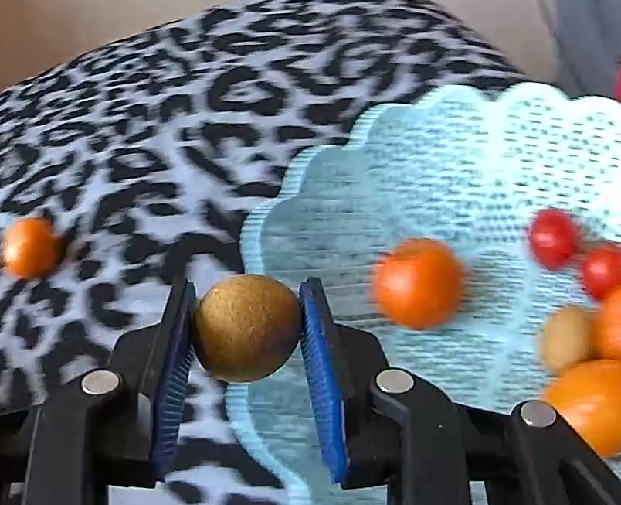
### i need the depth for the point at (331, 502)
approx. 5.1 in

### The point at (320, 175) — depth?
approx. 8.1 in

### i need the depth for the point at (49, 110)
approx. 16.5 in

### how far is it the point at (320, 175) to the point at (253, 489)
approx. 5.4 in

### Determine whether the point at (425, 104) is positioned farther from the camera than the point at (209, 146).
no

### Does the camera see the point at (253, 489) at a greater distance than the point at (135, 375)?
yes

